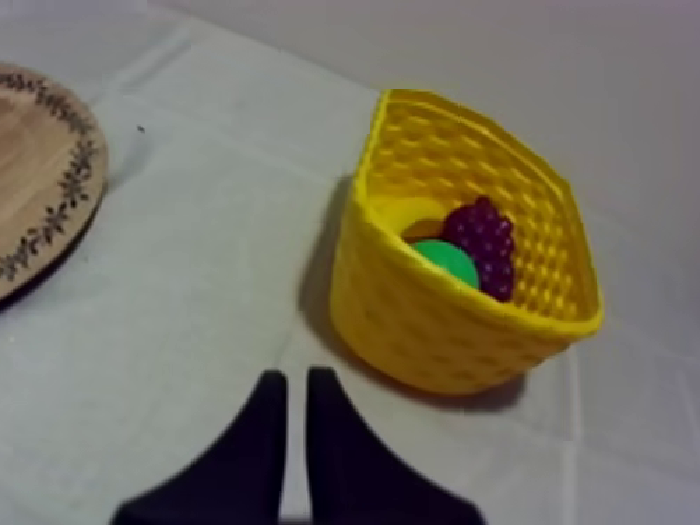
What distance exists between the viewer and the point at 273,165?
0.45 m

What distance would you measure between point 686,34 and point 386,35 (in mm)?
354

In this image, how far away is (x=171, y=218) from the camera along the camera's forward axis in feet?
1.20

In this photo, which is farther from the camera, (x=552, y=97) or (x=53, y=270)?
(x=552, y=97)

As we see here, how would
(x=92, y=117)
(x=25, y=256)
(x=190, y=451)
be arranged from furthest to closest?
(x=92, y=117), (x=25, y=256), (x=190, y=451)

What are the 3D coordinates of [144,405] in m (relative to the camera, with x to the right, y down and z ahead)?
(-0.108, 0.076, 0.267)

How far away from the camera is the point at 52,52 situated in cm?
44.9

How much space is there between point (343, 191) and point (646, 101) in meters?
0.39

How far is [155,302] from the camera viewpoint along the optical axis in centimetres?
31.4

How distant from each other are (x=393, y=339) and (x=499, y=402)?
11.1 cm

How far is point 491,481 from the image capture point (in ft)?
1.04

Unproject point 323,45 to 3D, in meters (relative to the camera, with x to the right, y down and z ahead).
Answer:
(-0.029, -0.251, 0.592)

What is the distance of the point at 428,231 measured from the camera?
438mm

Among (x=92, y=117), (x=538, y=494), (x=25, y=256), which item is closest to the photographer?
(x=25, y=256)

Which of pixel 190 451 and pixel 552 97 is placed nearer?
pixel 190 451

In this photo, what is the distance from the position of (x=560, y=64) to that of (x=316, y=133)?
293 millimetres

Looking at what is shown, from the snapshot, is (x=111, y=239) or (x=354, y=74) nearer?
(x=111, y=239)

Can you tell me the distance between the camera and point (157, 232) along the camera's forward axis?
1.152 ft

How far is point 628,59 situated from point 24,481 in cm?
66.2

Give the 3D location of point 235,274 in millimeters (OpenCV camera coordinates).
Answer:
(-75, 8, 353)

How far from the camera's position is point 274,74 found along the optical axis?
56.0 centimetres

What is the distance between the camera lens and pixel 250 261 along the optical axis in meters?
0.37

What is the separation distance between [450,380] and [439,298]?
76 mm
